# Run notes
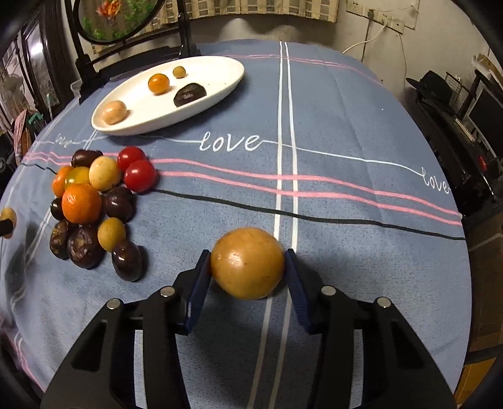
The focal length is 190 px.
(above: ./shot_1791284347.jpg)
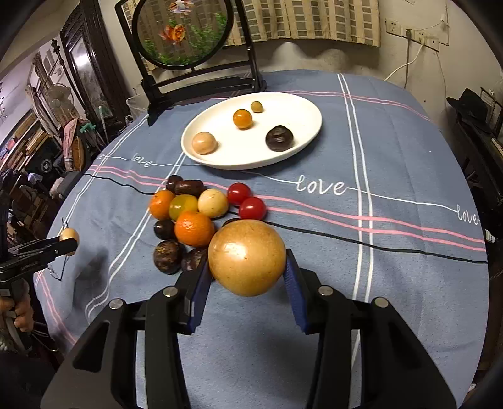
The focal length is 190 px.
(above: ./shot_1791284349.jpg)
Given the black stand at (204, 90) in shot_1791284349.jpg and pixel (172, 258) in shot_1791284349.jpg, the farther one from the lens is the black stand at (204, 90) in shot_1791284349.jpg.
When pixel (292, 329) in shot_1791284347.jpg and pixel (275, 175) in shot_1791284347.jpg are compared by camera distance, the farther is pixel (275, 175) in shot_1791284347.jpg.
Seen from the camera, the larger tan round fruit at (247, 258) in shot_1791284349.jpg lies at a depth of 0.097 m.
